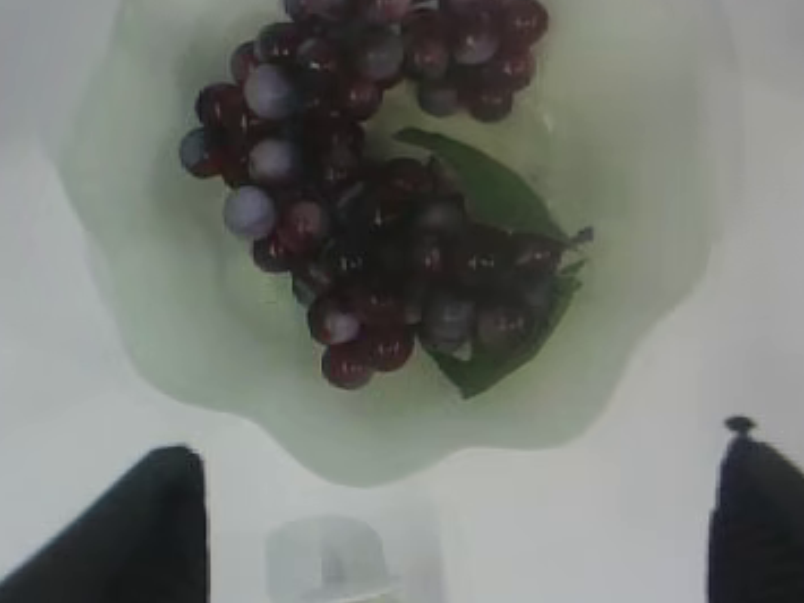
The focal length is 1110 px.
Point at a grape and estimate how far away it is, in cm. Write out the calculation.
Location: (270, 91)
Endpoints: (250, 75), (290, 115)
Size in the image = √((290 − 250)² + (115 − 75)²) = 57 px
Real size ≈ 1.8 cm
Depth = focal length × real size / size in the image = 1110 × 1.8 / 57 = 35.1 cm
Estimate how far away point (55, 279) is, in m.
0.415
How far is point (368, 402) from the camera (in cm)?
38.4
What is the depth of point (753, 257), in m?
0.439
